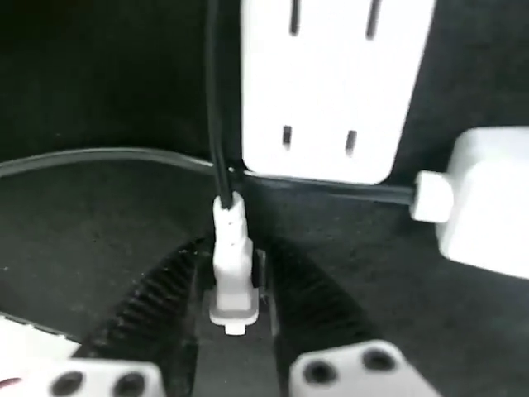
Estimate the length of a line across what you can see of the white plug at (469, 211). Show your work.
Actual size ~ 3.0 cm
Edges: (469, 130), (469, 264)
Apparent size = 264 - 130 = 134 px
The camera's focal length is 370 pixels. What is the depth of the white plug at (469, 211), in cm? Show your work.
Distance = focal length * actual size / apparent size = 370 * 3.0 / 134 = 8.3 cm
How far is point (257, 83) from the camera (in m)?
0.080
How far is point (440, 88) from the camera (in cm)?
8.1
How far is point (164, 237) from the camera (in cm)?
12.8
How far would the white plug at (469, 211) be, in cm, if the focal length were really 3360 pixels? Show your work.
Distance = focal length * actual size / apparent size = 3360 * 3.0 / 134 = 75.2 cm
